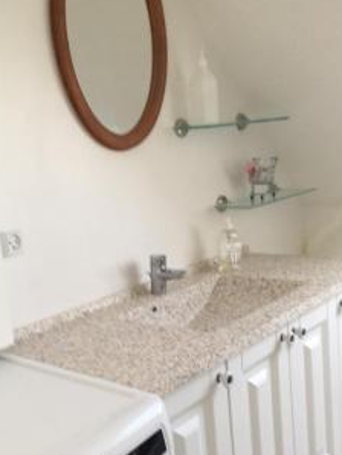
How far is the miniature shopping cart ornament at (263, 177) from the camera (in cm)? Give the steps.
Opposite edges: (261, 158), (261, 203)
True size ≈ 18.4 cm
Size in pixels = 203 − 158 = 45 px
Focal length ≈ 620 px
Distance = focal length × true size ÷ size in pixels = 620 × 18.4 ÷ 45 = 253.5 cm
